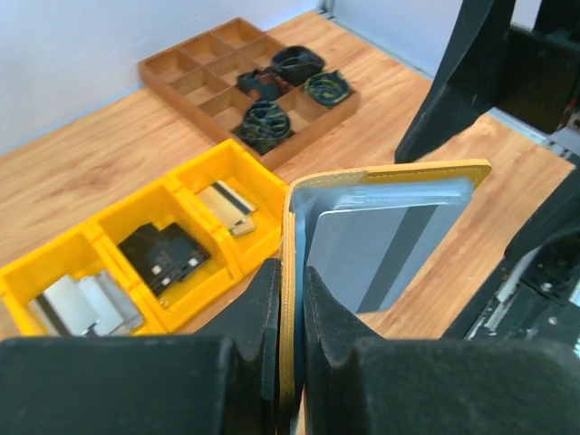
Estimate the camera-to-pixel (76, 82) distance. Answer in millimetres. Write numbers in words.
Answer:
Six hundred ninety-one millimetres
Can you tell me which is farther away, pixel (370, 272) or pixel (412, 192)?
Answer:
Pixel (370, 272)
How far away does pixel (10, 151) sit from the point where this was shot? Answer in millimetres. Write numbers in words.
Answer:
Six hundred seventy millimetres
